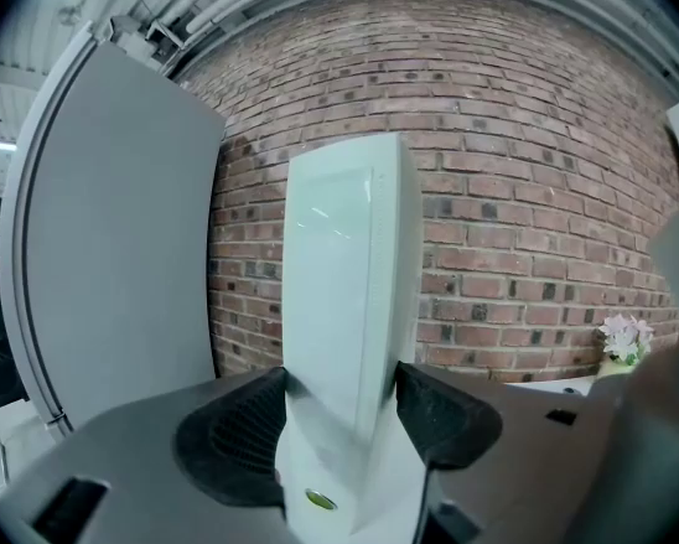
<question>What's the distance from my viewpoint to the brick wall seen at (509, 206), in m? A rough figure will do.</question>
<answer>0.33</answer>
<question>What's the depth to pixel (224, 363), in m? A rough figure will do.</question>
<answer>0.64</answer>
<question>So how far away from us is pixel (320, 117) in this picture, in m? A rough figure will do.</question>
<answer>0.47</answer>
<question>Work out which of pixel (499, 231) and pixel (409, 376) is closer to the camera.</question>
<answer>pixel (409, 376)</answer>
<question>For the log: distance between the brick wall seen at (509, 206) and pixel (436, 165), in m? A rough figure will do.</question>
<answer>0.20</answer>
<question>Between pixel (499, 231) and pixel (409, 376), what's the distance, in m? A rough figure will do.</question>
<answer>0.46</answer>
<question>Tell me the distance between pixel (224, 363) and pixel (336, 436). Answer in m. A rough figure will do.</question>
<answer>0.77</answer>
